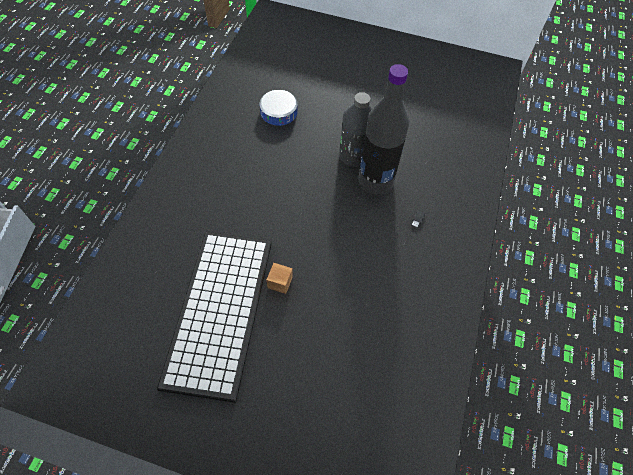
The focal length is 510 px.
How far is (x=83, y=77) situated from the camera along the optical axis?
7.374 ft

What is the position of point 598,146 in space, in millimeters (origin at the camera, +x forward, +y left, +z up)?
(2130, -1188, 384)

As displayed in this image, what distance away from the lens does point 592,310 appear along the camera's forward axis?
69.28 inches

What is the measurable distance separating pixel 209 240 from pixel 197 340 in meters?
0.20

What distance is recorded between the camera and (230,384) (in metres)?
0.85

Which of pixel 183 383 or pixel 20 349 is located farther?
pixel 20 349

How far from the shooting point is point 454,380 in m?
0.88

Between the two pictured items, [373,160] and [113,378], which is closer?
[113,378]

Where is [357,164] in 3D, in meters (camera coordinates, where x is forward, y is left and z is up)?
(1.095, -0.088, 0.157)

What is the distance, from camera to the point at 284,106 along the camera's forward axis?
113.6 centimetres

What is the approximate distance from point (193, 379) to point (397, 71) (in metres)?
0.60

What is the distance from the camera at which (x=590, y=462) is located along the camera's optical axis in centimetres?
152.1

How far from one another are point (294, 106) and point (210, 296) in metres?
0.47

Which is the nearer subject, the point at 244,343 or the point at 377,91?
the point at 244,343

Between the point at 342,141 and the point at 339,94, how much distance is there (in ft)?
0.67

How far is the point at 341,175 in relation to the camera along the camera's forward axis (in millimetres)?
1088

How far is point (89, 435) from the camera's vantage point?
0.82m
